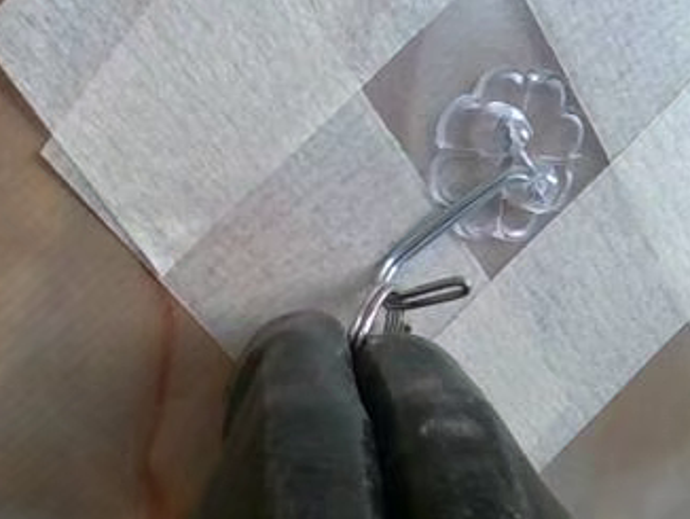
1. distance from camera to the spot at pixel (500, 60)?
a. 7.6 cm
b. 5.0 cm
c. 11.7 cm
c. 11.7 cm
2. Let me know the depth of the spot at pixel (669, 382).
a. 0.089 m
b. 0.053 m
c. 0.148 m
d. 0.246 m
c. 0.148 m
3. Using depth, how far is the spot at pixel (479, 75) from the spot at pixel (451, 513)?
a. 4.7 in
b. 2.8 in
b. 2.8 in
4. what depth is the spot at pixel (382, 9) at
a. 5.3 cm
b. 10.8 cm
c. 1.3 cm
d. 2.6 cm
b. 10.8 cm
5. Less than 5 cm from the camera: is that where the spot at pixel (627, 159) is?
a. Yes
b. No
b. No
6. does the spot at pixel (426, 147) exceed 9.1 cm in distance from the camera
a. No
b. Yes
b. Yes
